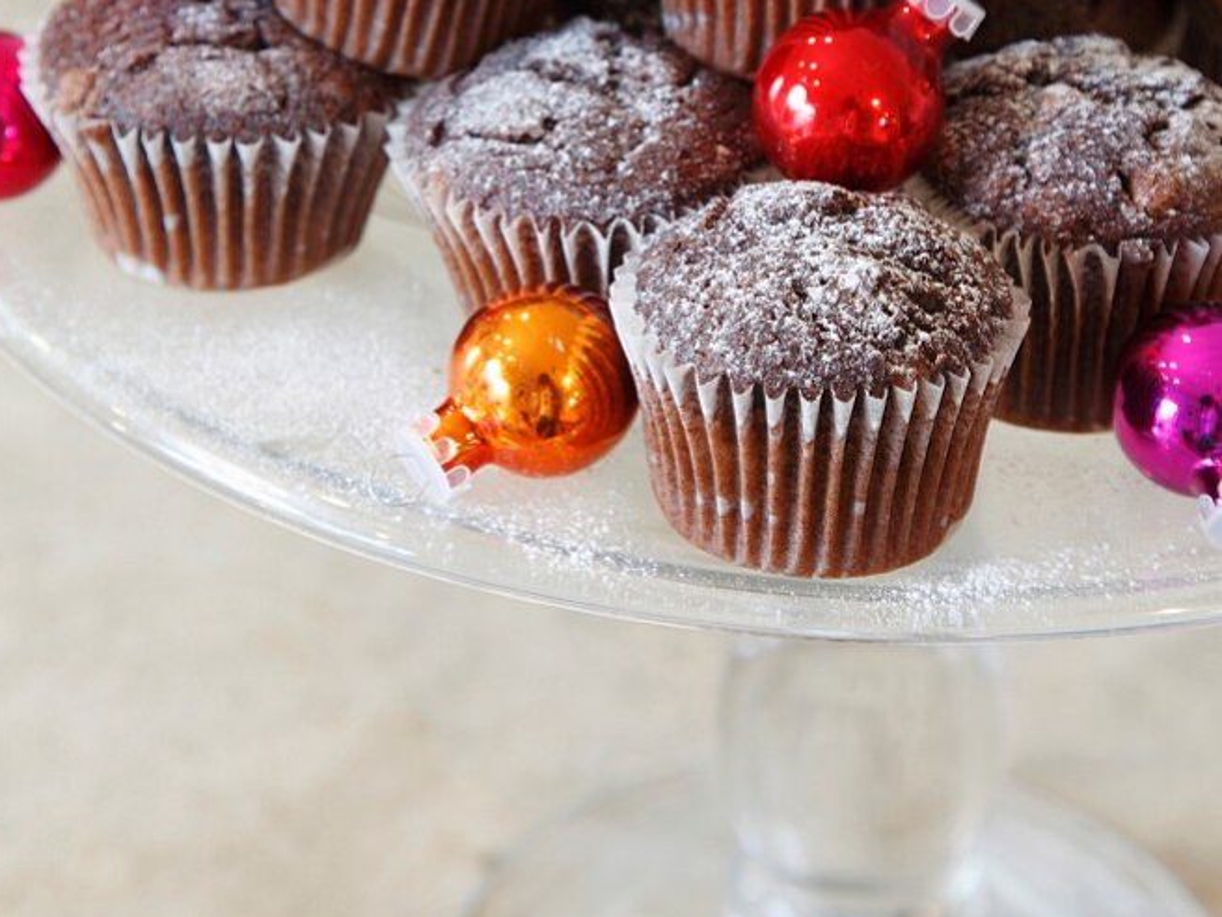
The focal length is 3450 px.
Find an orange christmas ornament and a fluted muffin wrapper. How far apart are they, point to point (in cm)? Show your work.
Orange christmas ornament: pixel (528, 390), depth ≈ 56.8 cm
Fluted muffin wrapper: pixel (811, 457), depth ≈ 56.3 cm
Offset across the image ≈ 4.7 cm
Depth offset = 56.8 − 56.3 = 0.5 cm
Distance = √(offset across the image² + depth offset²) = √(4.7² + 0.5²) = 4.7 cm
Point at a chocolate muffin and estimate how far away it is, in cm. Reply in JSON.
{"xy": [816, 375], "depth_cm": 55.4}
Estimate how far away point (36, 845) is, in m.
0.812
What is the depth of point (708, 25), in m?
0.623
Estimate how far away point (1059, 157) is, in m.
0.587
